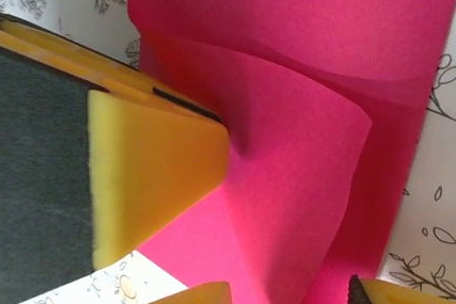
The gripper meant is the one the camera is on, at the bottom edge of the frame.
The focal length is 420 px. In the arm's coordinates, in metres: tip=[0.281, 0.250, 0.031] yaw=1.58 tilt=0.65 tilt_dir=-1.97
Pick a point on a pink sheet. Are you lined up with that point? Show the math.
Pink sheet: pixel (291, 5)
Spot straight below the gripper: (331, 266)
Gap right in the picture ≈ -0.011 m
Gap up in the picture ≈ 0.065 m
Picture right, in the arm's axes = (cos(yaw), sin(yaw)) = (cos(1.58), sin(1.58)) = (-0.009, 1.000)
Picture up, in the arm's axes = (-sin(yaw), cos(yaw)) = (-1.000, -0.009)
Move = gap right × picture right + gap up × picture up = -0.011 × (-0.009, 1.000) + 0.065 × (-1.000, -0.009) = (-0.065, -0.012) m
New position = tip + move = (0.281, 0.250) + (-0.065, -0.012) = (0.216, 0.238) m
Distance to move = √((-0.065)² + (-0.012)²) = 0.066 m
Lined up (within 0.02 m)? 0.066 ≥ 0.02, so no
